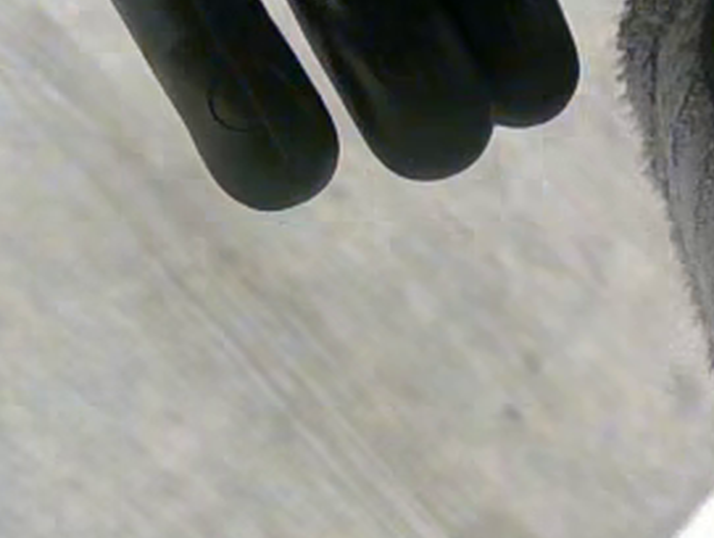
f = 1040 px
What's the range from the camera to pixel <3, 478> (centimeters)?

about 68.6 cm

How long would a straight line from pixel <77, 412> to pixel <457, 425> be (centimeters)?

about 24.6 cm

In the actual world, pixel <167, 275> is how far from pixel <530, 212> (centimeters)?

about 26.1 cm

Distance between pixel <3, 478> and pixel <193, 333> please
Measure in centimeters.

about 13.9 cm

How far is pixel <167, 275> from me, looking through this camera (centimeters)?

about 72.0 cm

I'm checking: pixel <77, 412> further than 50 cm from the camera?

yep

